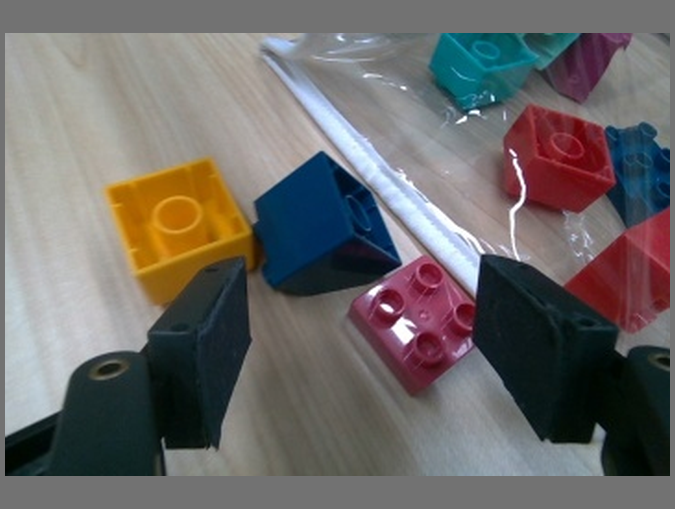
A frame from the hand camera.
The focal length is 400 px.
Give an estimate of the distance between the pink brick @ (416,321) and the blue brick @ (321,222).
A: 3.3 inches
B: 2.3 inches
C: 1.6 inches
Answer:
C
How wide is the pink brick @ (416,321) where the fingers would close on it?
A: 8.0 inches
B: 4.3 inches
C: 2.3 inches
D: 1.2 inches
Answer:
D
